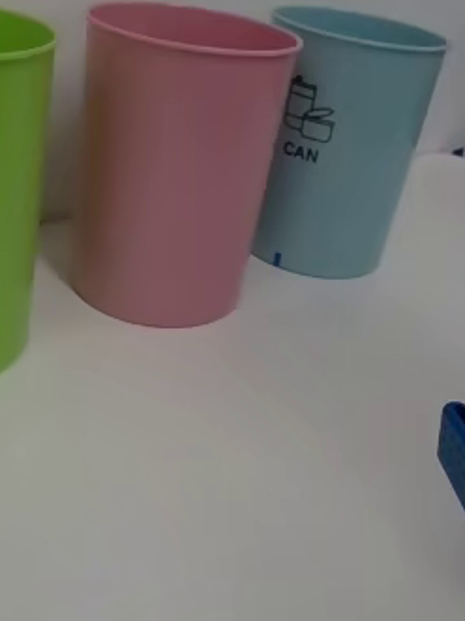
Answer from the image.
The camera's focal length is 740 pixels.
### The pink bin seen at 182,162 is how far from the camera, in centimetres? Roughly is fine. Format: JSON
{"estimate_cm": 48}

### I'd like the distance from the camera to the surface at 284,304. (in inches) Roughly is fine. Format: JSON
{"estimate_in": 24}

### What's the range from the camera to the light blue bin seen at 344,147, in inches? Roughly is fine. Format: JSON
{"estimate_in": 24}

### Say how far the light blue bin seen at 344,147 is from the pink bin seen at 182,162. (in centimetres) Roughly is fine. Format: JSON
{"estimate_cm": 17}

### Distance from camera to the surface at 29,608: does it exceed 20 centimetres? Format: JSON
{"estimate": true}

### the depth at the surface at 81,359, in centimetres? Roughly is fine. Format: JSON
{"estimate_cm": 51}

